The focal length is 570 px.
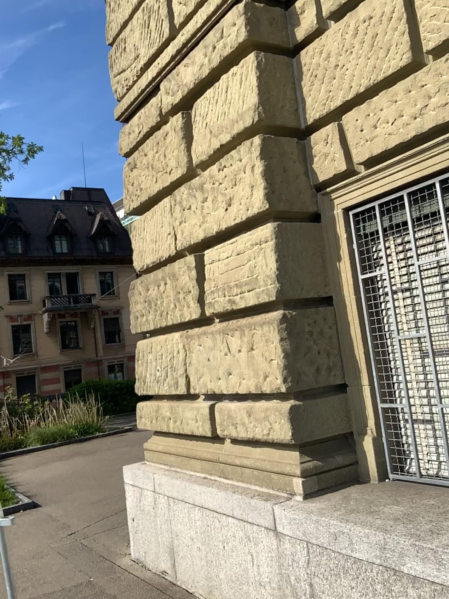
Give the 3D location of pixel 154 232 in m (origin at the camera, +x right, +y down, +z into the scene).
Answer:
(-0.53, -0.51, 4.30)

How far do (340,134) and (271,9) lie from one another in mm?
903

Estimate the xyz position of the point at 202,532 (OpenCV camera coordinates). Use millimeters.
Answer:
(-138, 1471, 3604)

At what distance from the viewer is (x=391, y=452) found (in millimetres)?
3194

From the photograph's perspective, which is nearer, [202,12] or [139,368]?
[202,12]

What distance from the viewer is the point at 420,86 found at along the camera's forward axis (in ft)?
8.74

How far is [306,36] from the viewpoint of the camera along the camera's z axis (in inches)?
128

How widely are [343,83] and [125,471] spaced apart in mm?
3211

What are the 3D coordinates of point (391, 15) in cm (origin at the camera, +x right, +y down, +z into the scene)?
(82, -140, 278)

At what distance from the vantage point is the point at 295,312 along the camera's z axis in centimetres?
318

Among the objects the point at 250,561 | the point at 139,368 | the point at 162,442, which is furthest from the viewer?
the point at 139,368

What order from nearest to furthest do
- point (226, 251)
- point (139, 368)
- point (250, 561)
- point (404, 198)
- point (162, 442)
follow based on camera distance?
point (404, 198)
point (250, 561)
point (226, 251)
point (162, 442)
point (139, 368)

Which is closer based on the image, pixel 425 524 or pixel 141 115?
pixel 425 524

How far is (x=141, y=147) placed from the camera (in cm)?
441

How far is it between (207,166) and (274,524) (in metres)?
2.18

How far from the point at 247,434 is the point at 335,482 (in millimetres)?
560

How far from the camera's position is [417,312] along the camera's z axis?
3.03 m

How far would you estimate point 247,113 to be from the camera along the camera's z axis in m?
3.38

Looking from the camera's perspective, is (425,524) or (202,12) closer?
(425,524)

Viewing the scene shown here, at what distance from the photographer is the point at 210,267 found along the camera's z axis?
12.1ft

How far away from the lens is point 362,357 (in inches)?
127

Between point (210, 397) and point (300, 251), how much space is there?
1.13 meters

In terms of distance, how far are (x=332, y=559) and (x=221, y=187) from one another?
2164 mm
